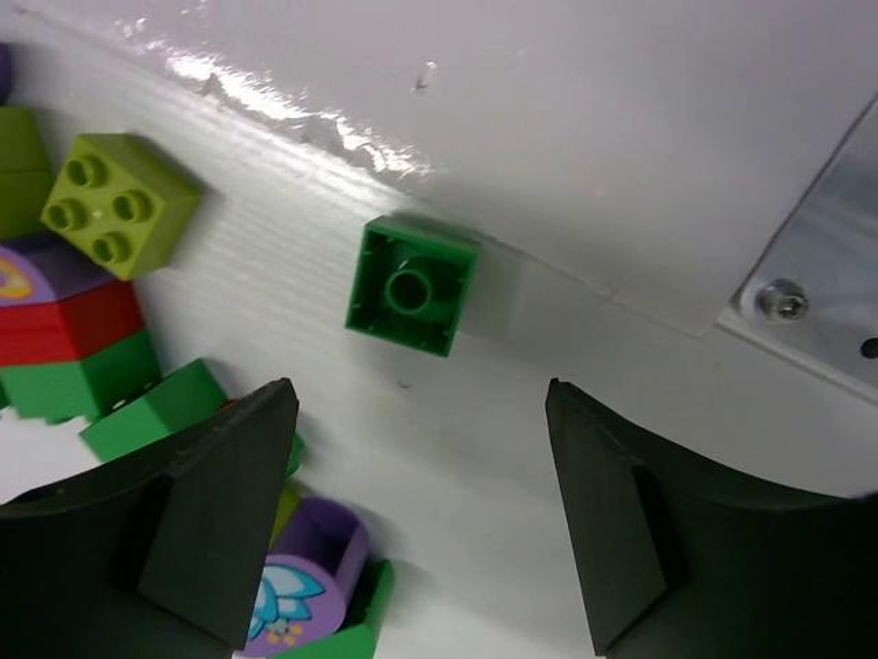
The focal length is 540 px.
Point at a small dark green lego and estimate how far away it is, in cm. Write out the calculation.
Pixel: (416, 271)
Opposite edges: (391, 341), (426, 228)
Apparent span = √((426 − 391)² + (341 − 228)²) = 118 px
Physical span ≈ 3.4 cm
Distance = focal length × physical span ÷ apparent span = 540 × 3.4 ÷ 118 = 15.6 cm
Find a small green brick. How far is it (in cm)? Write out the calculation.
Pixel: (52, 391)
Opposite edges: (76, 361), (91, 418)
Apparent span = √((91 − 76)² + (418 − 361)²) = 59 px
Physical span ≈ 1.9 cm
Distance = focal length × physical span ÷ apparent span = 540 × 1.9 ÷ 59 = 17.4 cm
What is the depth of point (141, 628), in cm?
7.7
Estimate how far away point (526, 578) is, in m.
0.204
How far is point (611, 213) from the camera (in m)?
0.149
